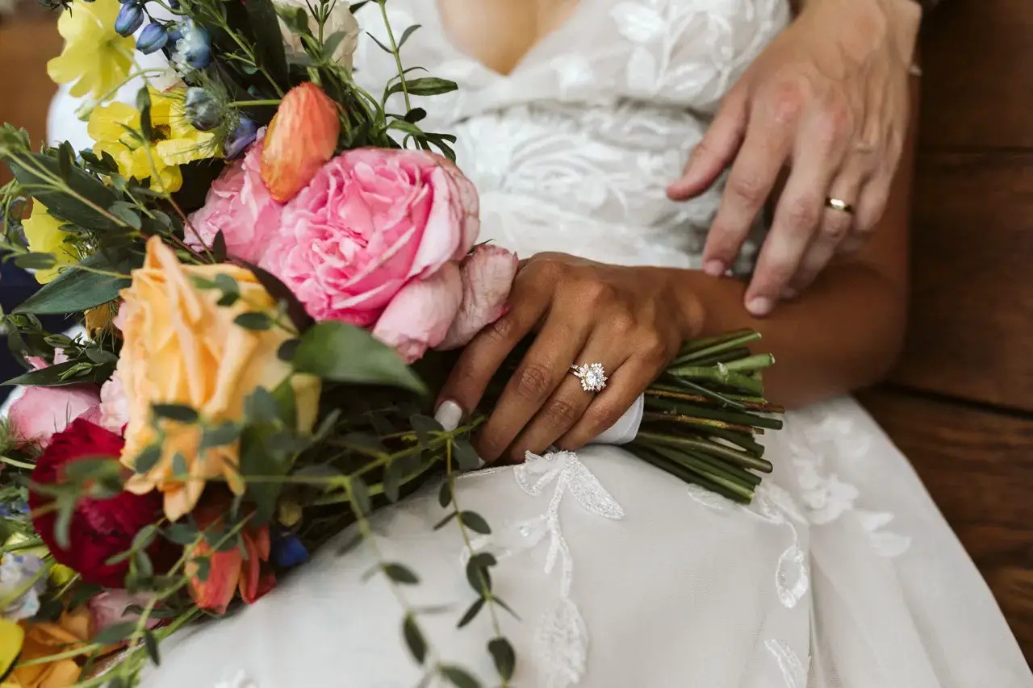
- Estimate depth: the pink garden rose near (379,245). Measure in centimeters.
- 44.3 cm
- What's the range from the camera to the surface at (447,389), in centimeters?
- 53.8 cm
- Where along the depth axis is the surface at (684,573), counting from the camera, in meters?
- 0.559 m
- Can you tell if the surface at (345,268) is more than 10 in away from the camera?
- Yes
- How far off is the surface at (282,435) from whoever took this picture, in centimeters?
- 39.4 cm
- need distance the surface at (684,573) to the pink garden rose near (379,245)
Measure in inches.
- 10.2 in
